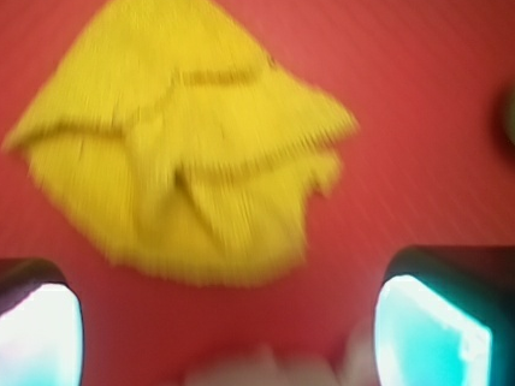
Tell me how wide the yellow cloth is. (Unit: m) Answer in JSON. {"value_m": 0.137}
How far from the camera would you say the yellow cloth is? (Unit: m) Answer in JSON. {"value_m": 0.167}
